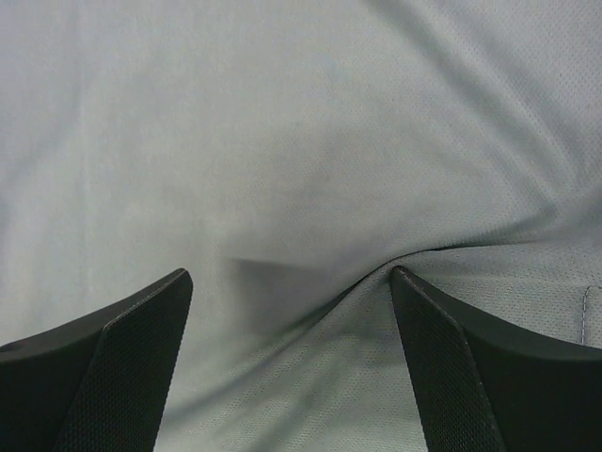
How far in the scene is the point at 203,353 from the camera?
0.18 metres

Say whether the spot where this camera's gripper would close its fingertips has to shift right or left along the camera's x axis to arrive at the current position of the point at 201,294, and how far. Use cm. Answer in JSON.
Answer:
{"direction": "left", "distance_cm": 4.2}

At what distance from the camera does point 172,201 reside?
0.569ft

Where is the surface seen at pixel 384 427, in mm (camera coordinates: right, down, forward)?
(35, 87, 160)

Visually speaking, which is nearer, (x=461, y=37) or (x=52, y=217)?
(x=461, y=37)

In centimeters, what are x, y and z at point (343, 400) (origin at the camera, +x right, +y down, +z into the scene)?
(1.8, 7.7, 16.3)

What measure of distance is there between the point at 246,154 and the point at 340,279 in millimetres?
67

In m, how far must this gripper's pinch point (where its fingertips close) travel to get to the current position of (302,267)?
0.01

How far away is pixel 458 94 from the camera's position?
0.14 meters

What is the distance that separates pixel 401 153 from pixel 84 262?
16.6cm

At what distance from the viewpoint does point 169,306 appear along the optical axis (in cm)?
12.6

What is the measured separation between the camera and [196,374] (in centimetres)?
18.0

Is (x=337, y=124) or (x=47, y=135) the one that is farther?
(x=47, y=135)

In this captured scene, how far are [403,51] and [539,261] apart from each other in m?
0.10

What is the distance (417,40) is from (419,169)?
49mm

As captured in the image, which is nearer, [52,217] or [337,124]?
[337,124]

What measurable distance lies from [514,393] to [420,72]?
0.12 m

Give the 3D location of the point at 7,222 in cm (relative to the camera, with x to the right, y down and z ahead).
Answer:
(-16.3, -0.3, 20.1)

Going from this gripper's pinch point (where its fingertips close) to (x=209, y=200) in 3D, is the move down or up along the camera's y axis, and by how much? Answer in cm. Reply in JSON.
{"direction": "up", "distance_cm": 3.2}

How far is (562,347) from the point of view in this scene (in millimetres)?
70

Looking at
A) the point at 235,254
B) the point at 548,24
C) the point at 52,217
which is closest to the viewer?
the point at 548,24

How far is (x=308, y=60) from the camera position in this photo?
15.0 centimetres

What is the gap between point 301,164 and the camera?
156 mm

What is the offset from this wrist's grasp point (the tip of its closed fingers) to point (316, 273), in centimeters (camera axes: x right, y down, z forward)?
(1.2, 0.0, 1.1)

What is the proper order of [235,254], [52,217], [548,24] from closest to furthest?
[548,24]
[235,254]
[52,217]

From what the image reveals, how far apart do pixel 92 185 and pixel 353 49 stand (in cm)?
14.1

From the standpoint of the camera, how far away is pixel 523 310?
141 millimetres
